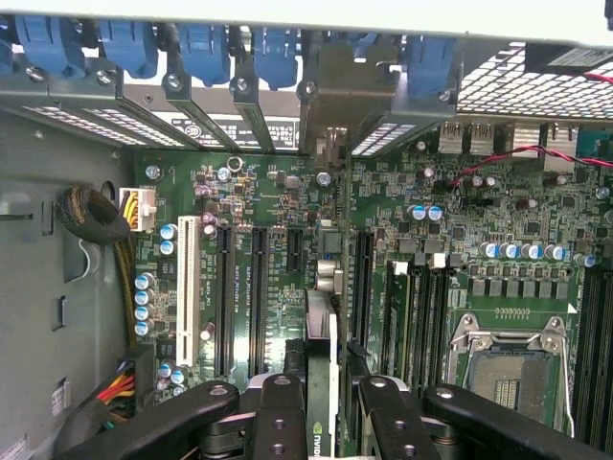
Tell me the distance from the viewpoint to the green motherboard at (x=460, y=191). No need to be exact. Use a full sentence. The distance between the lens and the green motherboard at (x=460, y=191) is 0.22 m.
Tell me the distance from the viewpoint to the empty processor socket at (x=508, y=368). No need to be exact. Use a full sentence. The distance between the lens and the empty processor socket at (x=508, y=368) is 0.23 m.
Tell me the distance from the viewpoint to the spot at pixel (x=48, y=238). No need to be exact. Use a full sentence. The distance between the lens and the spot at pixel (x=48, y=238) is 0.16 m.
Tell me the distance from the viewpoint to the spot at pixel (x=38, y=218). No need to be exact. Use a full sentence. The distance between the lens and the spot at pixel (x=38, y=218) is 0.15 m.
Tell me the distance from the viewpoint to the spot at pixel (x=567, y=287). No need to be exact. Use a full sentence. The distance between the lens and the spot at pixel (x=567, y=287) is 0.23 m.
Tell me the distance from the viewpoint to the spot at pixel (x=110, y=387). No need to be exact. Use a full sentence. The distance between the lens and the spot at pixel (x=110, y=387) is 0.19 m.
